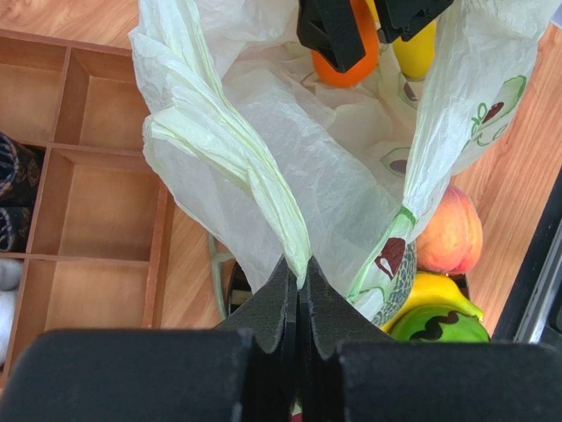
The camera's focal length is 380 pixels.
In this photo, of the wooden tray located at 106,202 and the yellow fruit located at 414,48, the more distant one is the wooden tray.
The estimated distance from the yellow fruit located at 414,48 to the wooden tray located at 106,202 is 27.1cm.
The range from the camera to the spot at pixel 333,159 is 23.3cm.
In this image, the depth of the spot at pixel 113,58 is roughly 32.2cm.
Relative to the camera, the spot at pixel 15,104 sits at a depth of 33.9cm.
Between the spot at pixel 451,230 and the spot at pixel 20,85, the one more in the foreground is the spot at pixel 451,230.
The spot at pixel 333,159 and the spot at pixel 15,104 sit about 28.9cm from each other.
